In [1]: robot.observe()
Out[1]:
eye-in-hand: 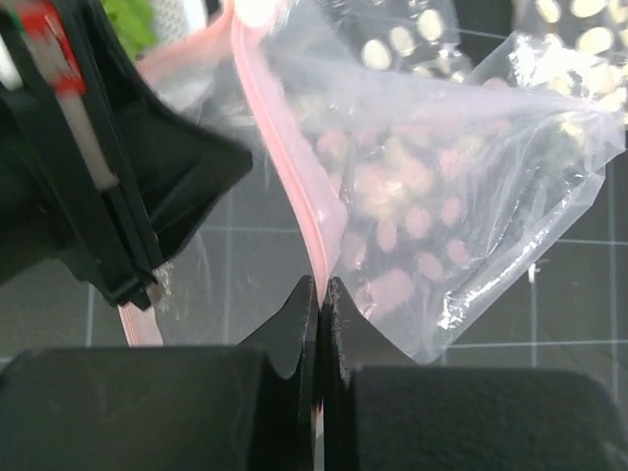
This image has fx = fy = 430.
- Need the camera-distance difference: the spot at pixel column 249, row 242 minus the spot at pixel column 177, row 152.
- 215mm.
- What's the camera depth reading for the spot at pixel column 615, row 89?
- 390mm.
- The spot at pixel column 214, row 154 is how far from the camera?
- 184mm.
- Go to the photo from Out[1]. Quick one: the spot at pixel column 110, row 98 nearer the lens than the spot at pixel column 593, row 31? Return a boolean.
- True
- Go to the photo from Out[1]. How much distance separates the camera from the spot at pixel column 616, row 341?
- 455mm.
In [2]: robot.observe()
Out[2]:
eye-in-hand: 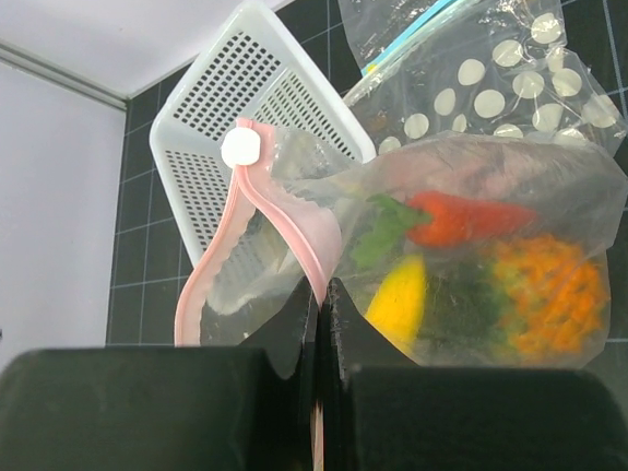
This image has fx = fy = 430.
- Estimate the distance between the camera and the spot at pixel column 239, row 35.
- 582mm.
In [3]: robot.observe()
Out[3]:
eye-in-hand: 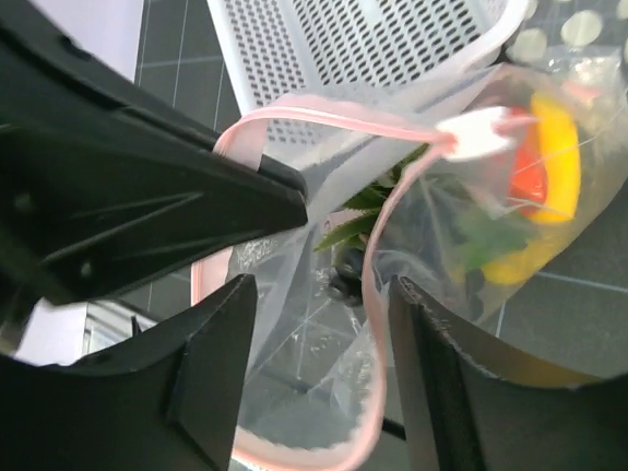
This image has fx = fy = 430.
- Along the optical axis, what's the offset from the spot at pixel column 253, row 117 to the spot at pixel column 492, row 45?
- 170mm.
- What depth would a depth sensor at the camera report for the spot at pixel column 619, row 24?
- 323mm.
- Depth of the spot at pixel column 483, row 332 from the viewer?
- 96mm.
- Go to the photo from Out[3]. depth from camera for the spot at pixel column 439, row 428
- 87mm.
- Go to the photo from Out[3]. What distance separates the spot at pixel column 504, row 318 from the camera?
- 378mm.
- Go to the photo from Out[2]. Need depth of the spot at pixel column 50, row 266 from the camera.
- 819mm.
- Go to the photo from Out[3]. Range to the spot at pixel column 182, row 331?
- 92mm.
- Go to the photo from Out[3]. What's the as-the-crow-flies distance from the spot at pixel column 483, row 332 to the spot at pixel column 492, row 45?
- 263mm.
